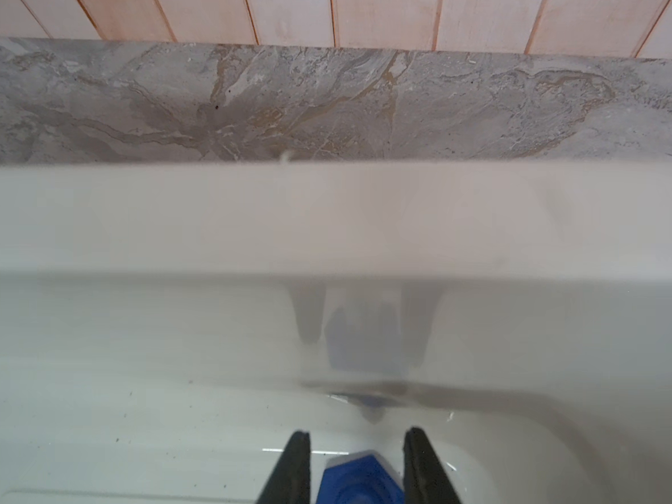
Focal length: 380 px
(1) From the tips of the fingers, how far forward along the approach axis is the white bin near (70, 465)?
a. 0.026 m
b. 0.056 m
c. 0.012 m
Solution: b
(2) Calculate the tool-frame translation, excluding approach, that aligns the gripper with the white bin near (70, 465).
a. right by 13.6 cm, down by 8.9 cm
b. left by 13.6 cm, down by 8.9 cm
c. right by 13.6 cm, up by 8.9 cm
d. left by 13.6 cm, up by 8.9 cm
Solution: b
